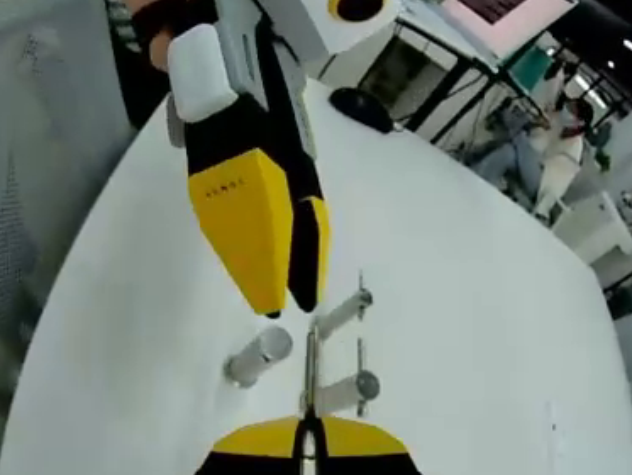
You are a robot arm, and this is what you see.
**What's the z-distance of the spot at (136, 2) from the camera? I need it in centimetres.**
14.1 centimetres

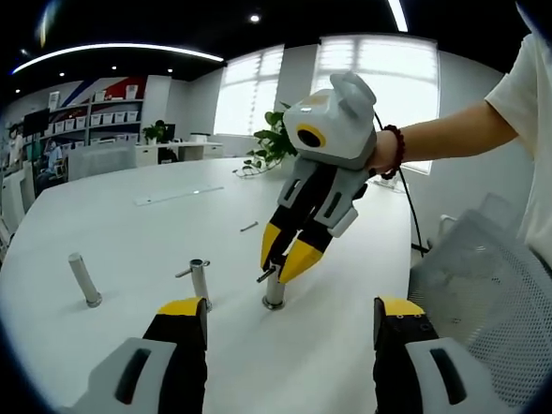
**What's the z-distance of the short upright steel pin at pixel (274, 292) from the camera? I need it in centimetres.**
19.7 centimetres

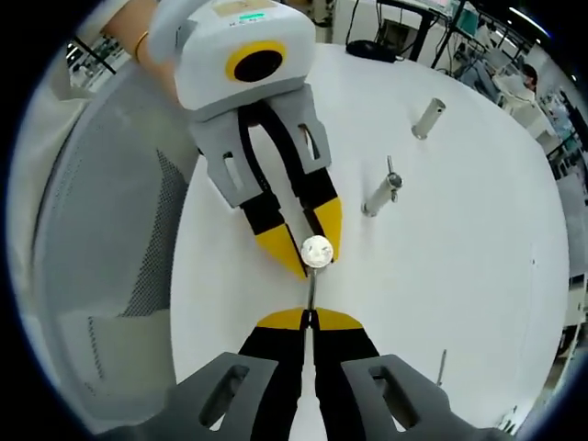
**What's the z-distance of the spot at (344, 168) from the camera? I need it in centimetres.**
20.0 centimetres

